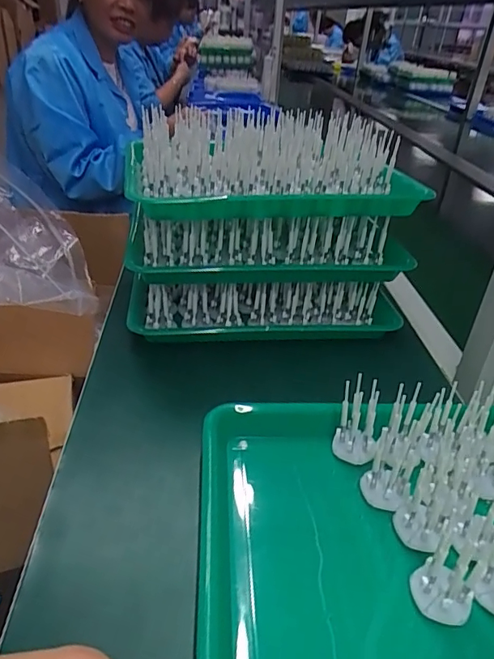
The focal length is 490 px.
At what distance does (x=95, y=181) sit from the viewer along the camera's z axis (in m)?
1.126

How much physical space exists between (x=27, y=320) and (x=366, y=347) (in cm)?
58.5

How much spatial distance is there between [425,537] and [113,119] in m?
1.164

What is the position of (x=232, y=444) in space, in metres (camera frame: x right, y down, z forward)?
(-0.014, 0.107, 0.452)

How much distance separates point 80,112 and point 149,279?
2.564ft

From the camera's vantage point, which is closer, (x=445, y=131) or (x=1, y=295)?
(x=1, y=295)

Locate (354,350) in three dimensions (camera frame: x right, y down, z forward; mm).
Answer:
(128, 25, 582)

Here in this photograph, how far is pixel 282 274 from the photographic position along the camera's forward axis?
0.537 metres

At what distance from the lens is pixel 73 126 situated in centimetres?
110.0

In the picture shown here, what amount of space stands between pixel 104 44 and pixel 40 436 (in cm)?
103.0

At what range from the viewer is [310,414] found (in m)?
0.459

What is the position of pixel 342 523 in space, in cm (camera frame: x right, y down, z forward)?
(9.3, 18.9, 47.6)

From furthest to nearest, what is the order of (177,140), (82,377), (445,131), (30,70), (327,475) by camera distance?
(445,131) > (30,70) > (82,377) > (177,140) > (327,475)

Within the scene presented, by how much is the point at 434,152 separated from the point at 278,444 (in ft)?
4.918

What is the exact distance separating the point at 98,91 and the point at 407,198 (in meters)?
0.942

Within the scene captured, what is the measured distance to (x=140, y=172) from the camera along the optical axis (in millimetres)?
615

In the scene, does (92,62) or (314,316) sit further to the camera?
(92,62)

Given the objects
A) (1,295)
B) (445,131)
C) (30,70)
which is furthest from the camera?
(445,131)

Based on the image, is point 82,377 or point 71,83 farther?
point 71,83

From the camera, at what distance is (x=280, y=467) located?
475mm

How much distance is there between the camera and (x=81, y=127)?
3.661 feet

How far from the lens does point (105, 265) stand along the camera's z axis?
108.0 cm

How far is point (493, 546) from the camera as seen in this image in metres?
0.339
